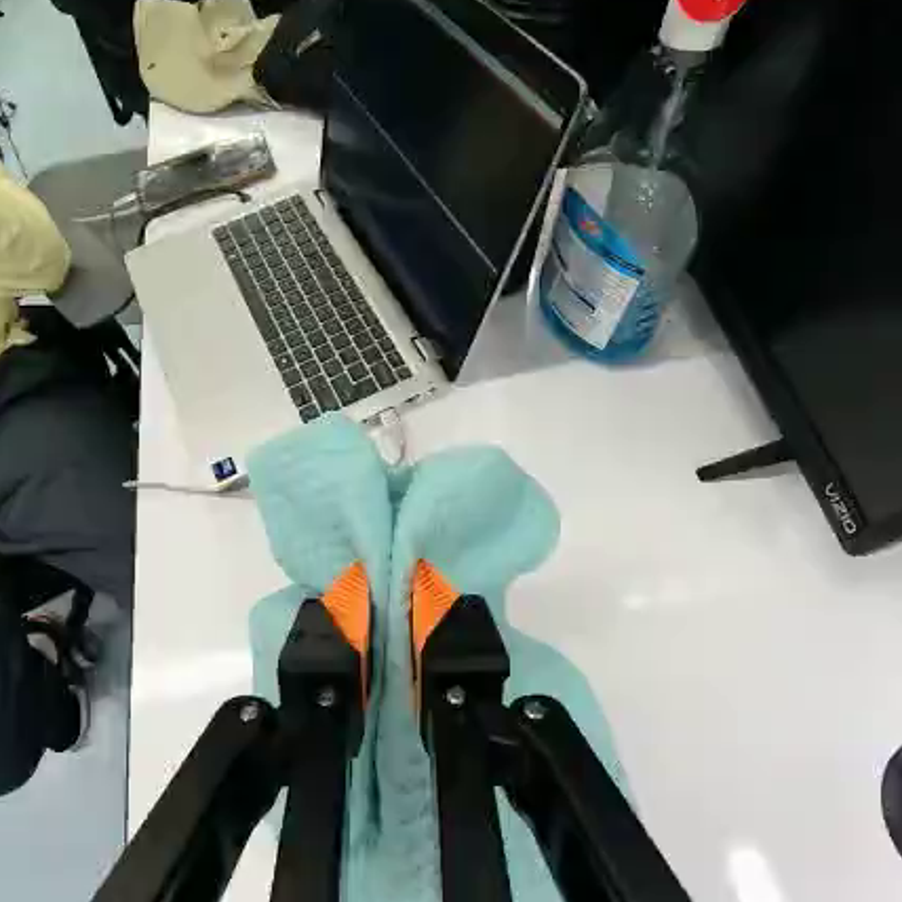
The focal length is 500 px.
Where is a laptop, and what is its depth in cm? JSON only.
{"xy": [346, 293], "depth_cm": 48.0}
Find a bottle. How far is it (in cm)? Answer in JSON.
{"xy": [626, 230], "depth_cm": 33.7}
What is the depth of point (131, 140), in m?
1.992
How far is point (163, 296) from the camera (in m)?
0.503
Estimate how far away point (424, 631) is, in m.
0.142
